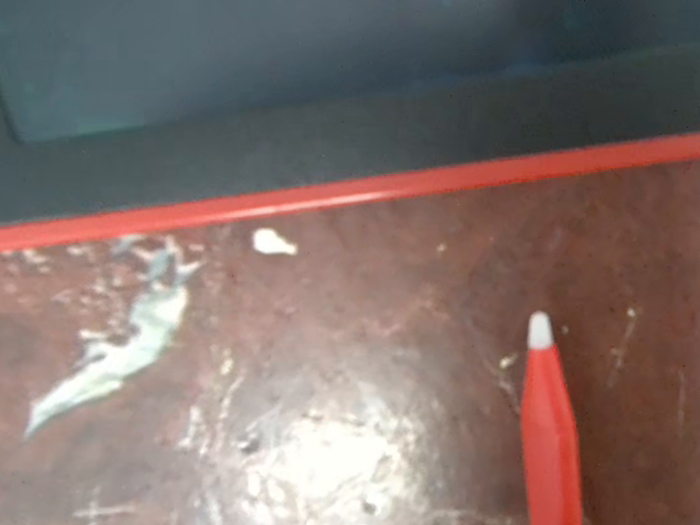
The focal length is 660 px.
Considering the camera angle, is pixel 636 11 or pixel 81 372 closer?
pixel 636 11

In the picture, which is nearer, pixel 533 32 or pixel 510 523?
pixel 533 32

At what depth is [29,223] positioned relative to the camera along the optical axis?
0.333 ft

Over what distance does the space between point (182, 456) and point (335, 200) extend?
0.046m

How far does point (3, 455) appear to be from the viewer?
12.1 cm

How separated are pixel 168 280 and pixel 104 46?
29 millimetres

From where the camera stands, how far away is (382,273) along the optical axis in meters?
0.092

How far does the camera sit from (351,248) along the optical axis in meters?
0.093

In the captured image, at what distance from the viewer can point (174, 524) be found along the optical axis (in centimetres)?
11.6

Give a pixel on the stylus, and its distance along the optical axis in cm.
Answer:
[548,438], 8.8 cm

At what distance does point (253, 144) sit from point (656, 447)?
0.066 meters

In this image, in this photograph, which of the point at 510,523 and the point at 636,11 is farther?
the point at 510,523

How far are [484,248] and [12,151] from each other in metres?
0.059

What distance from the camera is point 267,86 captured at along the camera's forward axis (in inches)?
3.37

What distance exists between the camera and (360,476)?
10.3cm

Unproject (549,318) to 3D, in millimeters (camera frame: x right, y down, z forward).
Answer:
(27, 7, 86)

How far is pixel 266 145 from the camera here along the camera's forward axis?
8.8 centimetres

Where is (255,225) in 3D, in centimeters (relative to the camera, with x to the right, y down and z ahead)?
(-1.1, -0.5, 9.6)
